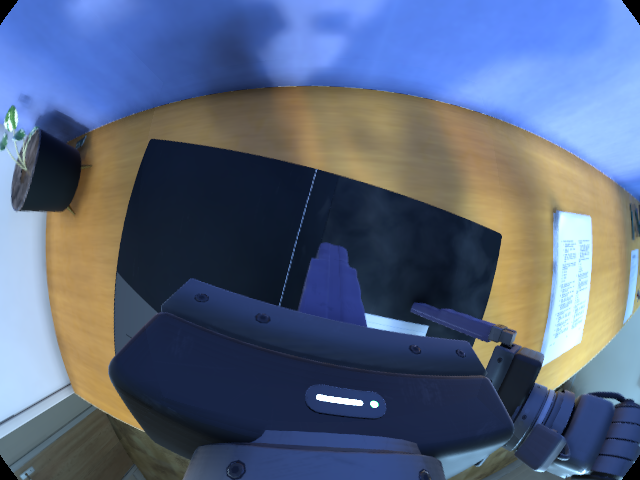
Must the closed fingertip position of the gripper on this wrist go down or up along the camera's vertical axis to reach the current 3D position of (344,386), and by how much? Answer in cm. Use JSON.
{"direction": "down", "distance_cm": 2.0}

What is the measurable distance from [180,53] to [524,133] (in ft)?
1.699

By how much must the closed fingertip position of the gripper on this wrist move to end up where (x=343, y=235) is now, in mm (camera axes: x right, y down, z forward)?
(17, -19, 64)

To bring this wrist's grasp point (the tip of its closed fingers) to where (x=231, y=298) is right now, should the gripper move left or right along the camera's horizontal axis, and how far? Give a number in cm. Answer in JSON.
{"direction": "left", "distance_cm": 3.7}

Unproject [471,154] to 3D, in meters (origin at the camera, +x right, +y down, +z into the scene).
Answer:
(0.209, -0.118, 0.258)

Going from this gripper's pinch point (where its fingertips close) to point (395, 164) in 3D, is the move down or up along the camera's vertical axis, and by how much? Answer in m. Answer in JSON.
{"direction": "up", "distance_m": 0.103}

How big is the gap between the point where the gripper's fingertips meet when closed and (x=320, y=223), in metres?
0.071

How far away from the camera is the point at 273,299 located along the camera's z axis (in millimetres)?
245

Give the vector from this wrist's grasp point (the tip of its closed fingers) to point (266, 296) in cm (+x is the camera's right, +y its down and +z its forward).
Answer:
(-6.7, 4.7, 6.0)

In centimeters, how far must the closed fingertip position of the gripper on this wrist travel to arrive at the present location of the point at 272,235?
8.7

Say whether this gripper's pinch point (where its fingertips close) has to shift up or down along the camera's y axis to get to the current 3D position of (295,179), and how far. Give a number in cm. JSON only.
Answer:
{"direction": "up", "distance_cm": 8.1}

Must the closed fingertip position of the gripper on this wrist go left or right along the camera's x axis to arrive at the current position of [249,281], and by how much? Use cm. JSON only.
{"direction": "left", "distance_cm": 8.6}

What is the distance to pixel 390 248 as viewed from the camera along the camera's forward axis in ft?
0.821

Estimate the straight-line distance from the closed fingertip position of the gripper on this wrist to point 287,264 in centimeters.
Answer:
7.6

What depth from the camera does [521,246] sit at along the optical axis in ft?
0.848

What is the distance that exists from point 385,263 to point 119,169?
0.391 m

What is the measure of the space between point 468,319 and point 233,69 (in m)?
0.363

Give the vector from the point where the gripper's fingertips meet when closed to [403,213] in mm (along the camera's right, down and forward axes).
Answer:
(87, -45, 66)

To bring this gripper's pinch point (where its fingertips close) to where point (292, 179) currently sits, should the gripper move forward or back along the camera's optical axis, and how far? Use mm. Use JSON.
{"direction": "forward", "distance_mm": 63}

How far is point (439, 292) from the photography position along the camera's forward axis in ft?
0.824
